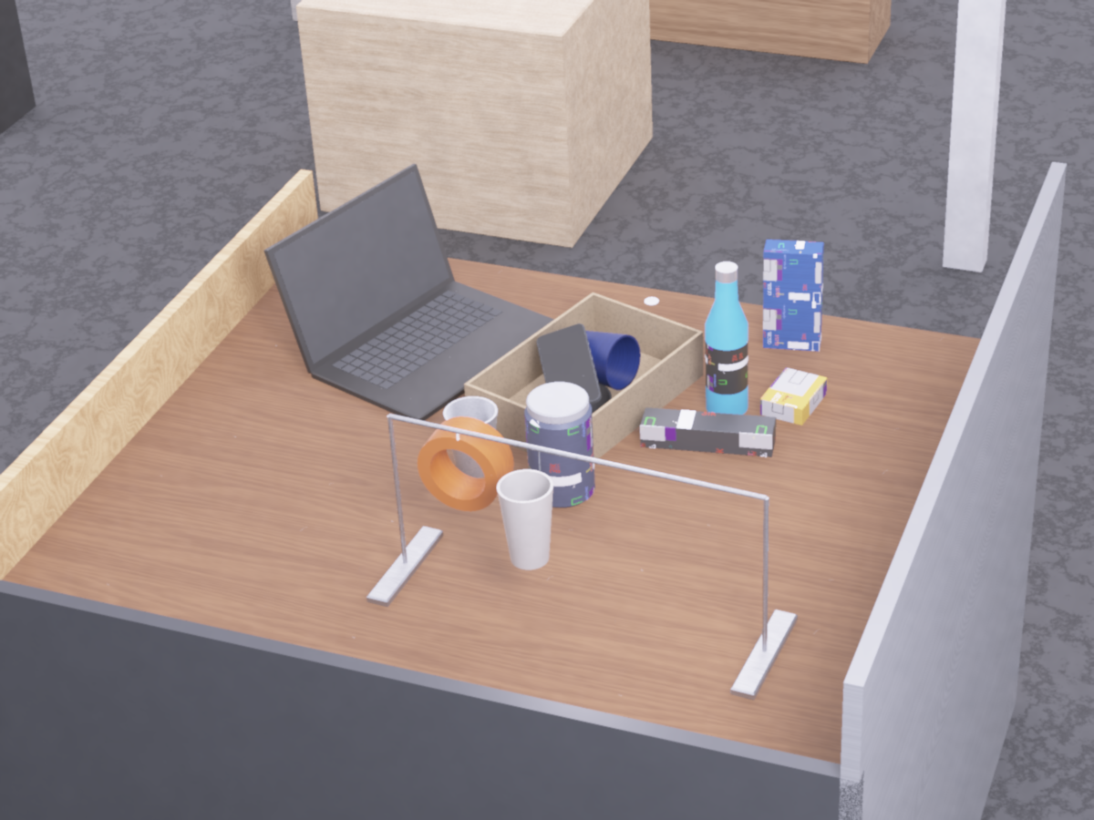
Prompt: The point at (439, 220) — depth in meters?
Response: 5.02m

Prompt: Please report the distance between the lens and the bottle @ (727, 347). Answer in meters.
Response: 3.03m

Prompt: Tell me if the point at (442, 390) is beyond 1m from the camera.
Response: yes

Prompt: Estimate depth: the box @ (707, 432). Answer in meters.
Response: 3.01m

Prompt: Depth estimate for the point at (539, 553), please. Answer in meters.
Response: 2.66m

Prompt: Of the point at (72, 308) and the point at (563, 498), which one is farther from the camera?
Response: the point at (72, 308)

